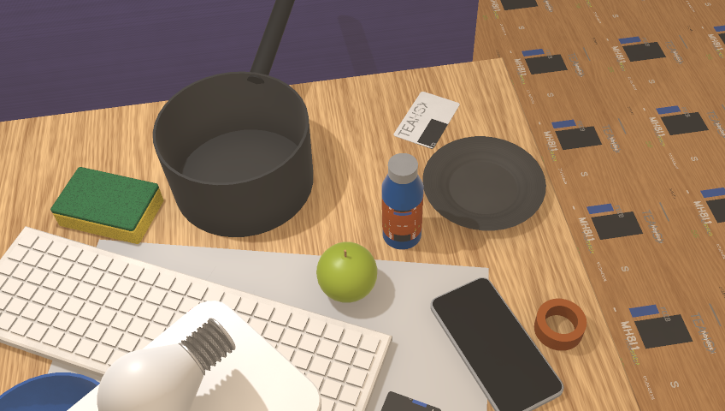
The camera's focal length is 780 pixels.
How far is the spot at pixel 131,272 from the card @ 427,120? No need to be exact. 399 millimeters.
What's the z-distance of the card @ 427,120 from the camera? No need to be exact. 978 millimeters.
How far away does the spot at pixel 131,272 sit from the point where this was shot? No need to be exact. 832 millimeters.
